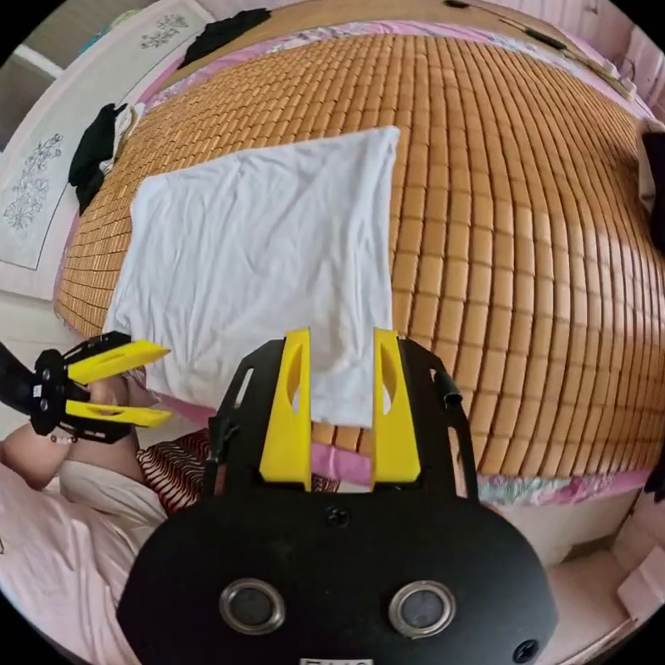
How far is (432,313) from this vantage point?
0.729ft

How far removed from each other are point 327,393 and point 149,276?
1.145ft

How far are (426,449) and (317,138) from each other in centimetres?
40.1

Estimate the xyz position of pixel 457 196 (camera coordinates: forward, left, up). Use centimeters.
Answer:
(22.3, -14.2, 15.4)

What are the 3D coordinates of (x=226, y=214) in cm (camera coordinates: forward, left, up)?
(29.8, 15.3, 16.8)

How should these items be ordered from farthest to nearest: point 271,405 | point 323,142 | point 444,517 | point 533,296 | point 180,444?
point 180,444
point 323,142
point 533,296
point 271,405
point 444,517

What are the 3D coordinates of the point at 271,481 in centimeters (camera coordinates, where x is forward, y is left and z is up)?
(5.7, 1.7, -4.1)

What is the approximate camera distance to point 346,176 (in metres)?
0.24

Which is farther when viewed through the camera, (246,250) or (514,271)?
(246,250)

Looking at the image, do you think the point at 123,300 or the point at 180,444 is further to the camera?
the point at 180,444

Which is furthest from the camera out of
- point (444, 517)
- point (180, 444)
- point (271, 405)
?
point (180, 444)

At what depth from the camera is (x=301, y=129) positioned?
29.9cm

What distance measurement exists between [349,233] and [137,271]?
14.82 inches

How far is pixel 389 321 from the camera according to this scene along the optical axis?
226 millimetres

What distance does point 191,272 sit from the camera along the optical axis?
0.30 metres

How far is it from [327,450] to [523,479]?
226mm

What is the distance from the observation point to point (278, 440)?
0.07m

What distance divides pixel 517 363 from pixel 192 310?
0.39 meters

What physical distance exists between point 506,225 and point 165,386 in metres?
0.50

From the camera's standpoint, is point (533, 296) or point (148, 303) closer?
point (533, 296)

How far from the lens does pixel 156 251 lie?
0.33 meters

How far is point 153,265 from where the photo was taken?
32.3 cm

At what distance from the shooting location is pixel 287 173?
0.927 feet
